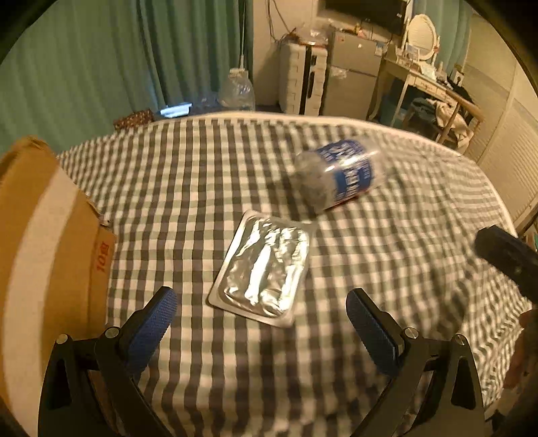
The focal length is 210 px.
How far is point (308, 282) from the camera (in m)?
0.166
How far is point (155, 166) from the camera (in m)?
0.230
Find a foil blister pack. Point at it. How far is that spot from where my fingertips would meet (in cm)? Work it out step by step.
Where the fingertips would meet: at (260, 284), depth: about 13.1 cm
Foil blister pack: at (260, 276), depth: about 16.3 cm
Ahead = object depth - fingertip depth = 16.3 - 13.1 = 3.2 cm
Right of the fingertips: about 0.0 cm
Down from the fingertips: about 0.2 cm
Straight-line distance = sqrt(ahead^2 + right^2 + down^2) = sqrt(3.2^2 + 0.0^2 + 0.2^2) = 3.2 cm
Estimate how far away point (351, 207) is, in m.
0.205
